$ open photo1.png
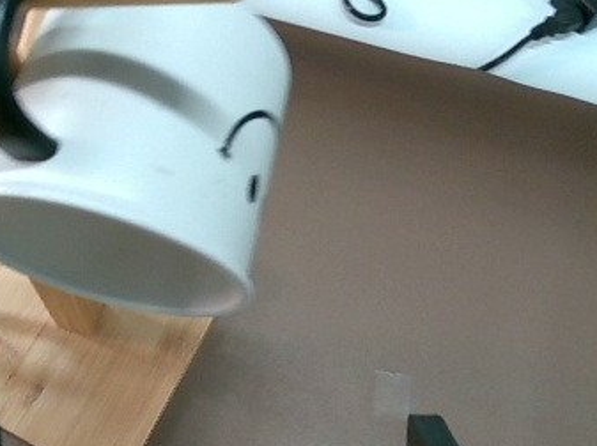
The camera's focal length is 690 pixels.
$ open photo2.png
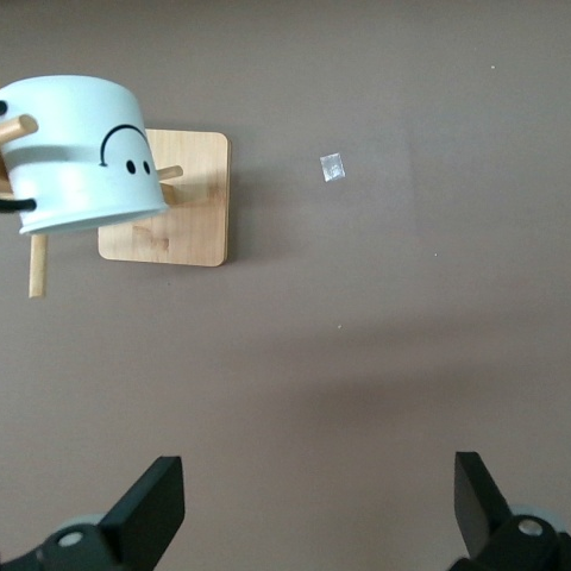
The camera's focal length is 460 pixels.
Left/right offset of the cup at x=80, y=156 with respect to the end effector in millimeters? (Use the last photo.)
Left 158 millimeters.
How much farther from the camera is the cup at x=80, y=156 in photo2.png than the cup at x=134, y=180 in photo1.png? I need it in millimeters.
105 millimeters.
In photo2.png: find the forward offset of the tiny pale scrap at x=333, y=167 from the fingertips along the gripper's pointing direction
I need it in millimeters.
403 millimeters.
